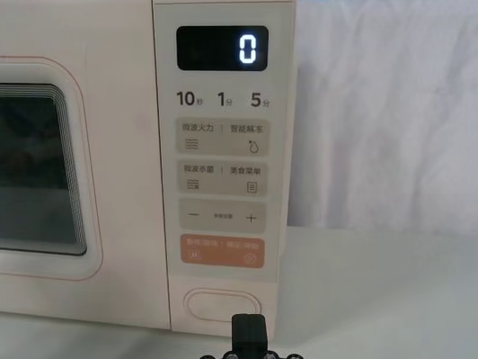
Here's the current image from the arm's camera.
- est. distance the button @ (221, 305) to the orange key @ (221, 252) (millimeters): 46
- the button actual length (millimeters): 58
- the orange key maximum length (millimeters): 59
